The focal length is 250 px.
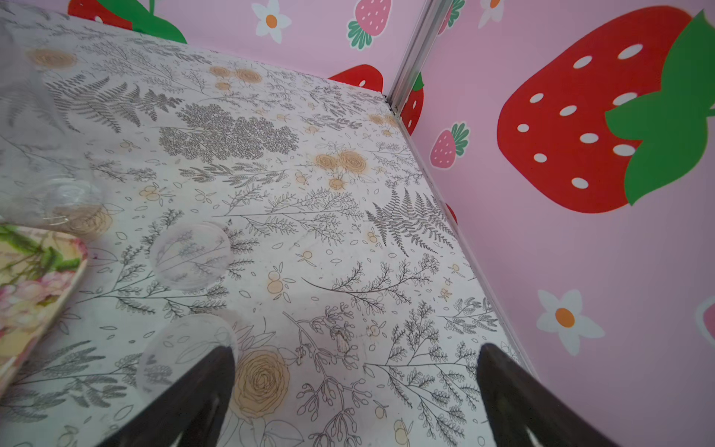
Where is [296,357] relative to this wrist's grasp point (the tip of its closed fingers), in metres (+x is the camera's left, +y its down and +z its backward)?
(0.044, 0.048, -0.096)

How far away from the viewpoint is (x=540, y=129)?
298 millimetres

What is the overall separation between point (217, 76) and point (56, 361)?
36.2 centimetres

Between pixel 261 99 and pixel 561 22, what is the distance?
387 millimetres

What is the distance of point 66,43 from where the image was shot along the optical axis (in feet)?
1.030

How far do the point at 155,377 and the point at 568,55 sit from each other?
18.08 inches

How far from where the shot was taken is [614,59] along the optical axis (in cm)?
23.7

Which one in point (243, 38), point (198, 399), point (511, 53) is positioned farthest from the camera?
point (243, 38)

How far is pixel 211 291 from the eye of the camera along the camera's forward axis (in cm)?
20.0

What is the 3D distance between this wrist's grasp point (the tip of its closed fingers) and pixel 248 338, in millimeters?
127

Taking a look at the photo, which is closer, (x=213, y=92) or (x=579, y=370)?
(x=579, y=370)

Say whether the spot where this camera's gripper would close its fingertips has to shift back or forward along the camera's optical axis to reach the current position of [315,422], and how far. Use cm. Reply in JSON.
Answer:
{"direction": "forward", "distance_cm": 7.7}

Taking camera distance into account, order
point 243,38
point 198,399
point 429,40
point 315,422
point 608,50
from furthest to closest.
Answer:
point 429,40 > point 243,38 > point 608,50 > point 315,422 > point 198,399

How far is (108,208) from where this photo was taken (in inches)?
8.28

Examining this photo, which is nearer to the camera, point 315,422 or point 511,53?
point 315,422

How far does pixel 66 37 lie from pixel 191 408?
1.598 feet

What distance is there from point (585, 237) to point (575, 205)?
32 millimetres

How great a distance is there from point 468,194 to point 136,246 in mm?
407

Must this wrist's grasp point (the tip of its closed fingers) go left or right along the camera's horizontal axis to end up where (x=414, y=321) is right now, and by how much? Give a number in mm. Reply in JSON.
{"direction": "right", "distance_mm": 59}

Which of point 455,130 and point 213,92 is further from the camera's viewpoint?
point 455,130

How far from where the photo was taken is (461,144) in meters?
0.412

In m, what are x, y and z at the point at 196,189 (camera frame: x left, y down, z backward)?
(0.157, -0.028, -0.250)

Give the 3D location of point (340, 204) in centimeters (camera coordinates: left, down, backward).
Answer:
(1.5, -1.6, -30.3)

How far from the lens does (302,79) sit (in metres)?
0.458

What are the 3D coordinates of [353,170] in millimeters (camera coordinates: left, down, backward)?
(-1, -64, -352)

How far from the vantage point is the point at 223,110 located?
0.335m

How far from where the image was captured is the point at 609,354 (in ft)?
0.761
